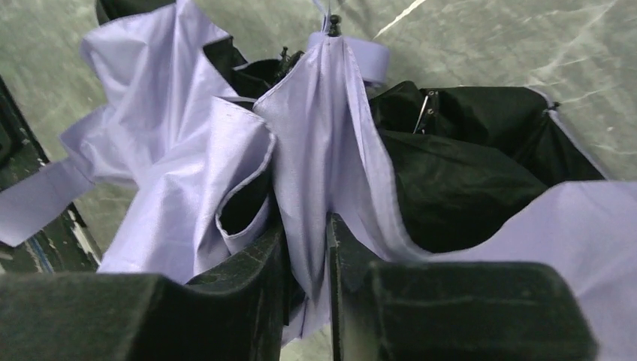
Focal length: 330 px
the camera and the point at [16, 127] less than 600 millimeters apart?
Yes
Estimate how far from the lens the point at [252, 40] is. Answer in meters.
0.271 meters
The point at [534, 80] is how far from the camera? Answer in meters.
0.222 meters
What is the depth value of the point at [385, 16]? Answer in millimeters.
243 millimeters
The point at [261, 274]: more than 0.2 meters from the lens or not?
No
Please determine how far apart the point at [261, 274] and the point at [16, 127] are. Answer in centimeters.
40.9 centimeters
